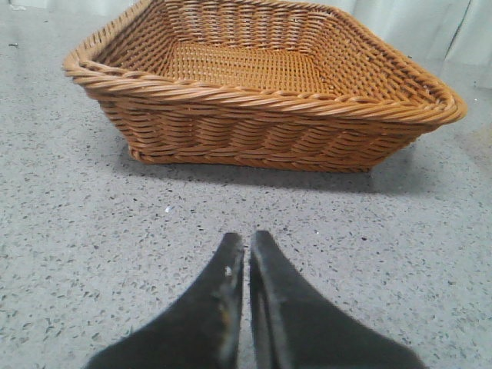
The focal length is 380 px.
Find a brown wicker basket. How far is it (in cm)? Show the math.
Pixel: (262, 134)
Edges: (65, 74), (456, 93)
Size in pixels = sqrt((456 - 65)**2 + (93 - 74)**2) = 391 px
True size ~ 23.3 cm
Depth = focal length * true size / size in pixels = 380 * 23.3 / 391 = 22.6 cm
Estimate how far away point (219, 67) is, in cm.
41.4
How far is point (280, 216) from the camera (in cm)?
22.7
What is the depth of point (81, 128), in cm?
29.0
